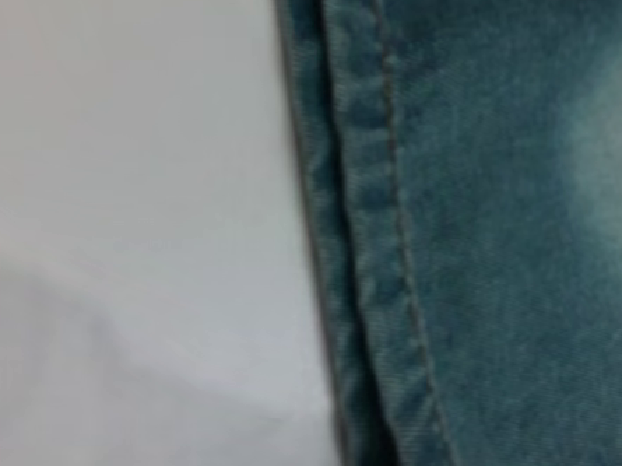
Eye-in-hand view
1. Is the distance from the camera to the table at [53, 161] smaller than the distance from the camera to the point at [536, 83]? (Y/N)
Y.
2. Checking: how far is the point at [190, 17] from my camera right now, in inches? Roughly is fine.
6 in or so.
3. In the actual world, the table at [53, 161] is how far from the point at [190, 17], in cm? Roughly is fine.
~4 cm
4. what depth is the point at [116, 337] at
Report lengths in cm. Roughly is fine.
I'd estimate 15 cm.
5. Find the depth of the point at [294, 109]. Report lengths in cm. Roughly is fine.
Estimated at 18 cm.
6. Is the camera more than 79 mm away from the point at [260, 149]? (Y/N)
Y.
